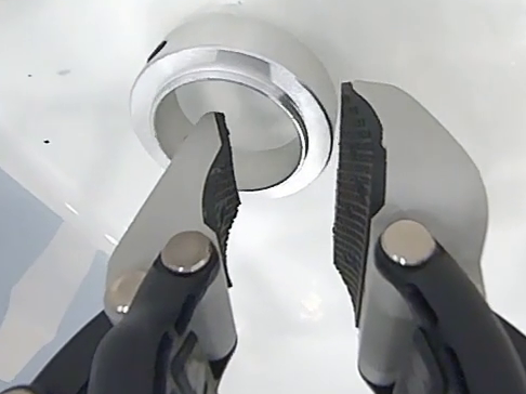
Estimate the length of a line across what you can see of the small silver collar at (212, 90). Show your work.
True size ≈ 4.4 cm
Edges: (143, 68), (333, 130)
Apparent size = √((333 - 143)² + (130 - 68)²) = 200 px
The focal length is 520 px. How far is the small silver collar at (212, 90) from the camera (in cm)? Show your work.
Distance from the camera = focal length · true size / apparent size = 520 · 4.4 / 200 = 11.4 cm
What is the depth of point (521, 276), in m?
0.17
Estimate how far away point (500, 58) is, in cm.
11.9
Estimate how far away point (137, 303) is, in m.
0.08
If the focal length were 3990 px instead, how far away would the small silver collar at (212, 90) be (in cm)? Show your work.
Distance from the camera = focal length · true size / apparent size = 3990 · 4.4 / 200 = 87.8 cm
